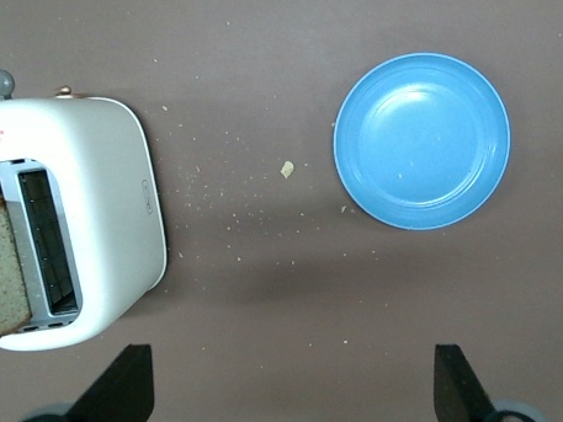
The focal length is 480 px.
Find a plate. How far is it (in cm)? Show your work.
Pixel: (421, 140)
Edges: (421, 53), (421, 229)
Size in pixels = 229 − 53 = 176 px
Physical size ≈ 19.9 cm
Depth = focal length × physical size ÷ size in pixels = 480 × 19.9 ÷ 176 = 54.3 cm
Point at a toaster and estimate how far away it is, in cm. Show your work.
Pixel: (65, 156)
Edges: (27, 99), (78, 341)
Size in pixels = √((78 − 27)² + (341 − 99)²) = 247 px
Physical size ≈ 21.3 cm
Depth = focal length × physical size ÷ size in pixels = 480 × 21.3 ÷ 247 = 41.4 cm
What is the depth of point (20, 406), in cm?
59.8
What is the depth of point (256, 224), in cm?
56.9
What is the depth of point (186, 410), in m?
0.599
